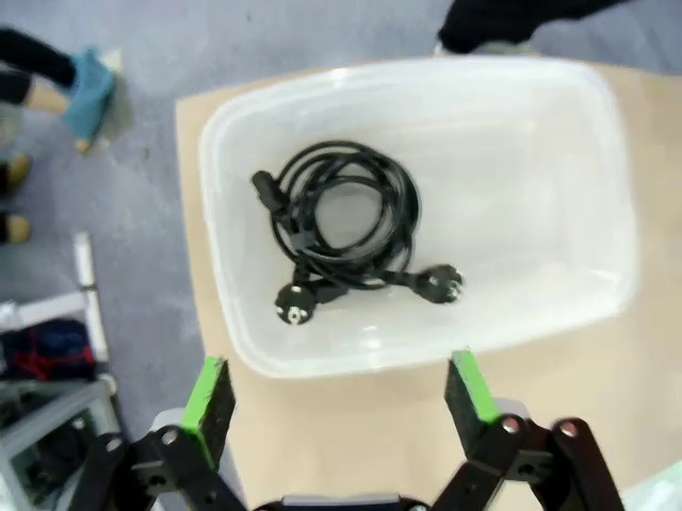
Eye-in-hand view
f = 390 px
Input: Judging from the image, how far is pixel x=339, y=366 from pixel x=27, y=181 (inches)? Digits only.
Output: 69.0
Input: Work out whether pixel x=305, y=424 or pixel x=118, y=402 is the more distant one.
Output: pixel x=118, y=402
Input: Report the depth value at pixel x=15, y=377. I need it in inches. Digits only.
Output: 44.8
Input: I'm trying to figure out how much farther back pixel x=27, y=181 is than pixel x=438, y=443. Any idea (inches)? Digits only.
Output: 34.6
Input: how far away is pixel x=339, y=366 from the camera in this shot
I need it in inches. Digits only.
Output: 10.8
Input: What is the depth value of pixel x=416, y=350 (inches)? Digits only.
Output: 10.8
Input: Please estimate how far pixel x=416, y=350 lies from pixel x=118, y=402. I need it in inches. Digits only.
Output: 59.4
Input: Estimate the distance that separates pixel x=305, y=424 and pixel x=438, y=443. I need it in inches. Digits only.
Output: 6.0
